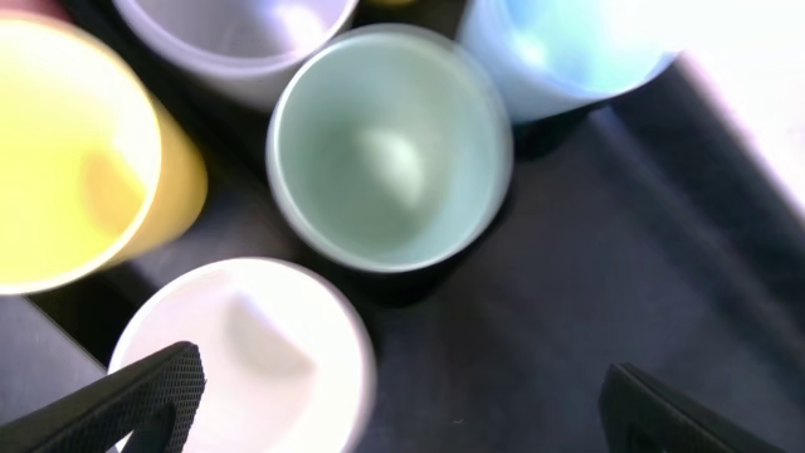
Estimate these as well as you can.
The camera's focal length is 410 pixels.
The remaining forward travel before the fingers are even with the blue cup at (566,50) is 104 mm.
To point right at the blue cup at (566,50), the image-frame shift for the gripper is up.
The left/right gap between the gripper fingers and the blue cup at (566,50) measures 62 mm to the right.
